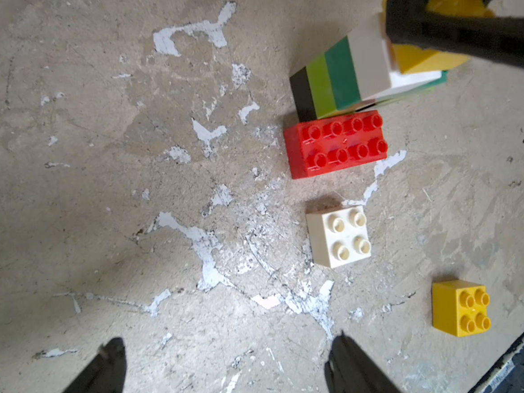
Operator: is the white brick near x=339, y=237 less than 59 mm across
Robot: Yes
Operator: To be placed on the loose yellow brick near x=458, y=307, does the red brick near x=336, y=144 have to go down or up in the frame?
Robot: Down
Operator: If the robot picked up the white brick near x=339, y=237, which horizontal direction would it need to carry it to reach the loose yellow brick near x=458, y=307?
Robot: Right
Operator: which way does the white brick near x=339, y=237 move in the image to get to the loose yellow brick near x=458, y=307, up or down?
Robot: Down
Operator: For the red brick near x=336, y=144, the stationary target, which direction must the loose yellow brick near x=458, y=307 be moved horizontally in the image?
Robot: Left
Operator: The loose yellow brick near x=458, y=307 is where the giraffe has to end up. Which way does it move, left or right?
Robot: Right
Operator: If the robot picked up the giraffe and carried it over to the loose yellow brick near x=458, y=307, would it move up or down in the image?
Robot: Down
